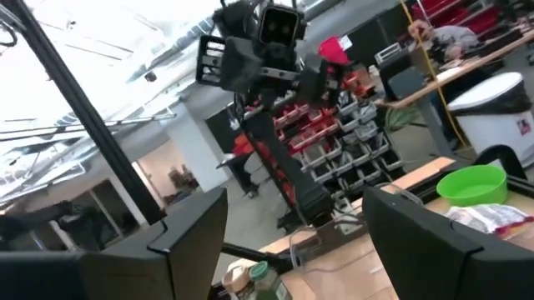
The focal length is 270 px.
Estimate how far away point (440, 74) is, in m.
2.29
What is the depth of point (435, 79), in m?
2.16
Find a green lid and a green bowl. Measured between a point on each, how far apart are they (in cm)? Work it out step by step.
Green lid: at (259, 271), depth ≈ 54.2 cm
Green bowl: at (473, 186), depth ≈ 58.0 cm
Difference in the image plane ≈ 49.3 cm
Depth difference = 58.0 - 54.2 = 3.8 cm
Distance = sqrt(difference in the image plane^2 + depth difference^2) = sqrt(49.3^2 + 3.8^2) = 49.4 cm
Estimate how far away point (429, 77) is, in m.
2.20
